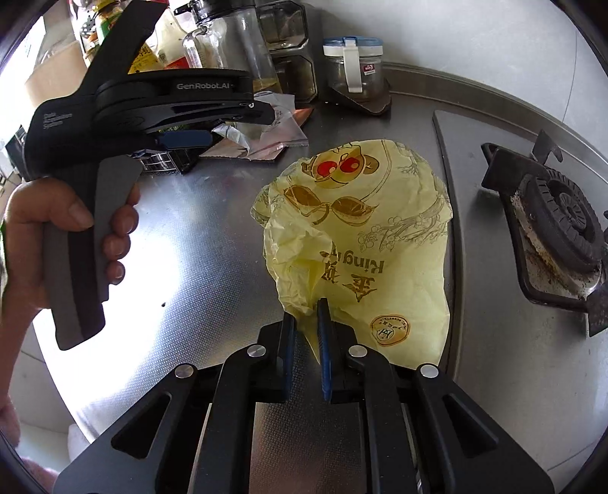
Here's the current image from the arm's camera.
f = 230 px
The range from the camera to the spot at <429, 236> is 10.5 cm.
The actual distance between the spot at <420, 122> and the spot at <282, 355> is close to 30.8 cm.
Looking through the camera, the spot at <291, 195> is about 12.2 cm away.
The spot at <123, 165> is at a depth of 9.8 cm.
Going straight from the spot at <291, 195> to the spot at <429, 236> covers 7.5 cm.
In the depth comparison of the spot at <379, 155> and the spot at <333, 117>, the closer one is the spot at <379, 155>.
